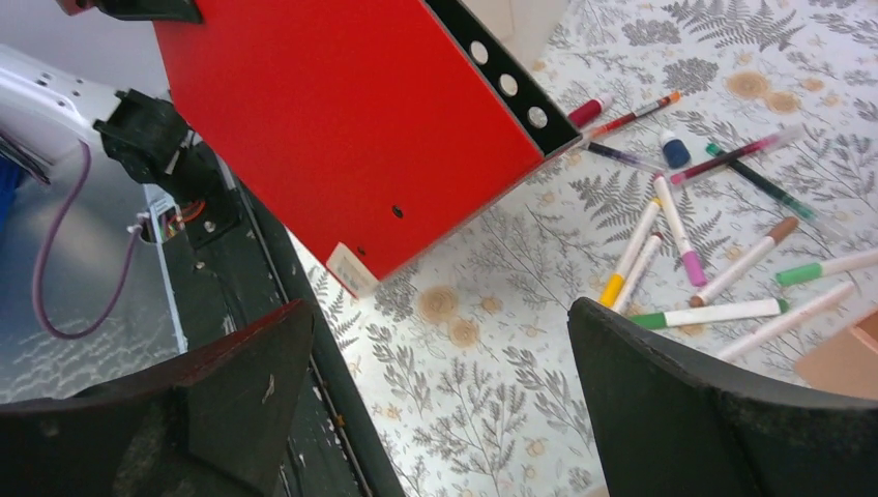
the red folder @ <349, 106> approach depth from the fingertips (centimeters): 10.2
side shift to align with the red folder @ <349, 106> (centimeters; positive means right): -4.3
